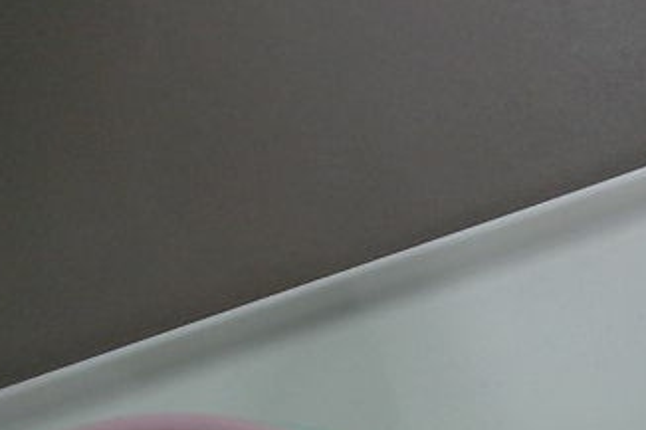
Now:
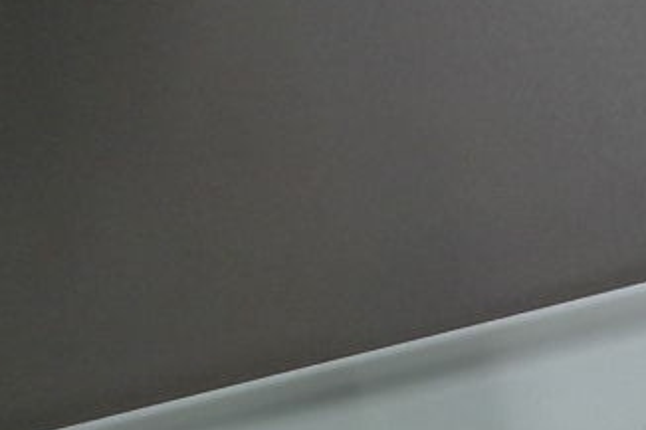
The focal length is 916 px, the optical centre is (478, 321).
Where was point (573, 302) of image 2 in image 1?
[558, 200]
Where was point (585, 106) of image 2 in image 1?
[554, 3]
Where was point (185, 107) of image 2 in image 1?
[146, 40]
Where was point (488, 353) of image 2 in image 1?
[477, 259]
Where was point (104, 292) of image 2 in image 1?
[82, 233]
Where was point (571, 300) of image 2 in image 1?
[556, 199]
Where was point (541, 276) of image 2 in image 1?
[524, 178]
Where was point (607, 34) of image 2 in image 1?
out of view
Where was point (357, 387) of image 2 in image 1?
[348, 304]
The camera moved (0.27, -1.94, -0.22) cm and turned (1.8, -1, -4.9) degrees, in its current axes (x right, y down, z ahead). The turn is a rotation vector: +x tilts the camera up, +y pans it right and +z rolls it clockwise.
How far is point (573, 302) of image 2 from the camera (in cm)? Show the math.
In image 1: (558, 200)
Lens distortion: small
Without the rotation = (558, 200) rotated by (-1.8, 1, 4.9) degrees = (583, 237)
Parallax in y = 237 - 302 = -65 px
Pixels from centre = 237 - 321 = -84 px
Depth = (focal length · move down - pixels from centre · move ahead) / parallax = (916 · (-1.94) - (-84) · (-0.22)) / (-65) = (-1777.04 - 18.48) / (-65) = -1795.52 / (-65) = 27.6 cm
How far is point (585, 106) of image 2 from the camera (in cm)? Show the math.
In image 1: (554, 3)
Lens distortion: small
Without the rotation = (554, 3) rotated by (-1.8, 1, 4.9) degrees = (595, 43)
Parallax in y = 43 - 106 = -63 px
Pixels from centre = 43 - 321 = -278 px
Depth = (focal length · move down - pixels from centre · move ahead) / parallax = (916 · (-1.94) - (-278) · (-0.22)) / (-63) = (-1777.04 - 61.16) / (-63) = -1838.2 / (-63) = 29.2 cm
